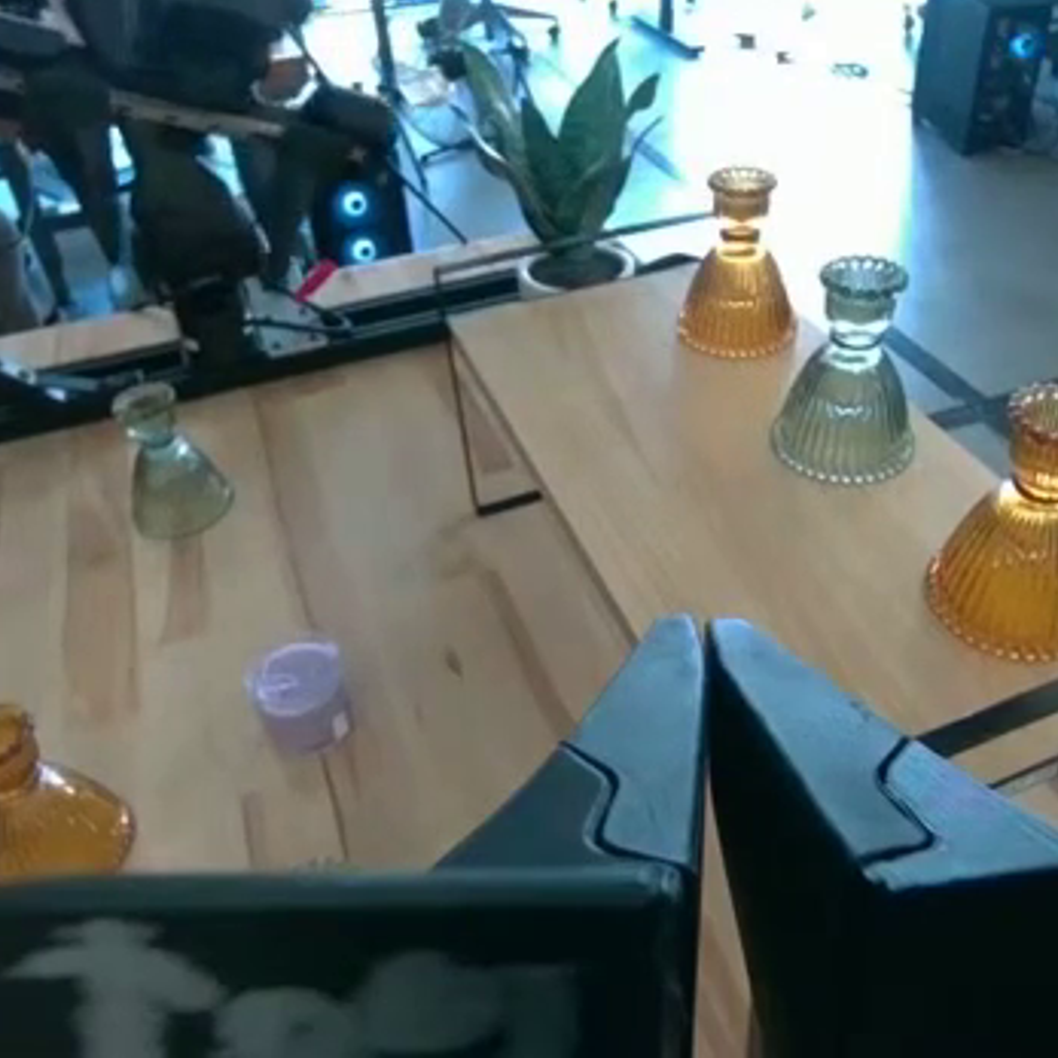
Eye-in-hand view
Measured across, the translucent purple holder at (297,687) comes to four centimetres.
